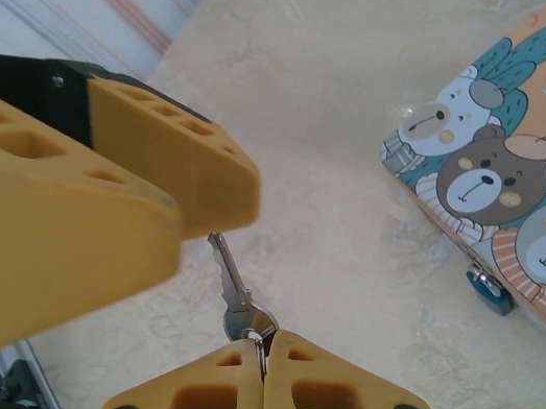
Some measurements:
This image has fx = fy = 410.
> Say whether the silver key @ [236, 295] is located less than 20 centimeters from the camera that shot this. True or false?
true
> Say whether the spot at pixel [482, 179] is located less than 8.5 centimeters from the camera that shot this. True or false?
false
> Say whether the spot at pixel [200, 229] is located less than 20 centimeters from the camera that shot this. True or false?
true
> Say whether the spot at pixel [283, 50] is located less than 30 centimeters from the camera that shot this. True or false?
false
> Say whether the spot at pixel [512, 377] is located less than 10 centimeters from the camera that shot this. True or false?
false
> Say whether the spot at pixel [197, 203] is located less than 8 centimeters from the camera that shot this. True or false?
false
